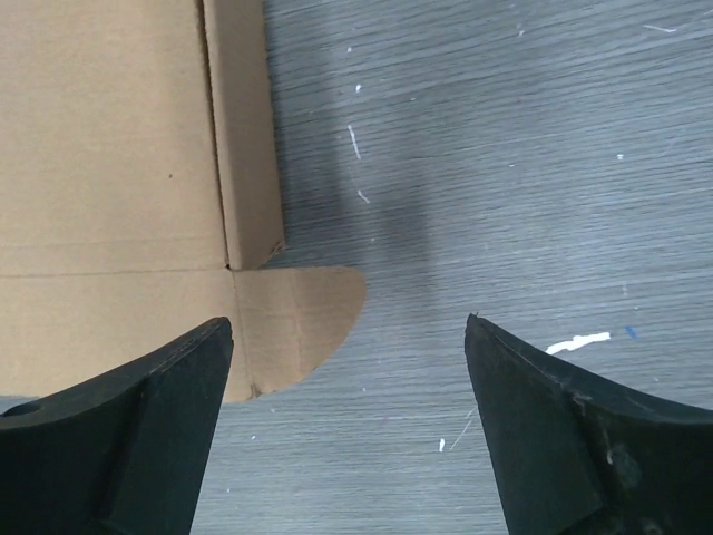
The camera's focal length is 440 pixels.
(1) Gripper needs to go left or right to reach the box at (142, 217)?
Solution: left
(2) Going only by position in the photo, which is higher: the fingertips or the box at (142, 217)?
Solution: the box at (142, 217)
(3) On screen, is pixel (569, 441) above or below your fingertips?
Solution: below
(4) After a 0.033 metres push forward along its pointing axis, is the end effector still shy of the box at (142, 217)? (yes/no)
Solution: yes
